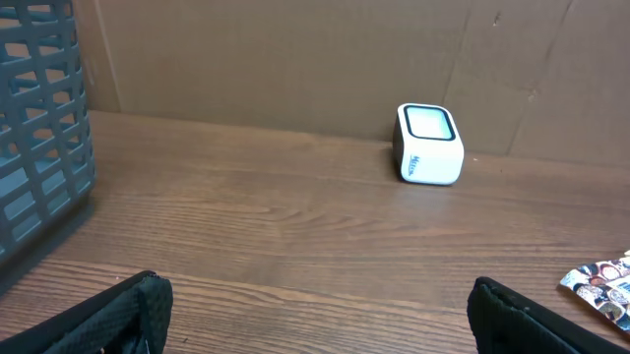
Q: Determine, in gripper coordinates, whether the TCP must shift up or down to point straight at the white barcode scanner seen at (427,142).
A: down
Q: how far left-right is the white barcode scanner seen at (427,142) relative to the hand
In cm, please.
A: right 16.2 cm
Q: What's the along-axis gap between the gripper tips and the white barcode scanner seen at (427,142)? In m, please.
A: approximately 0.372 m
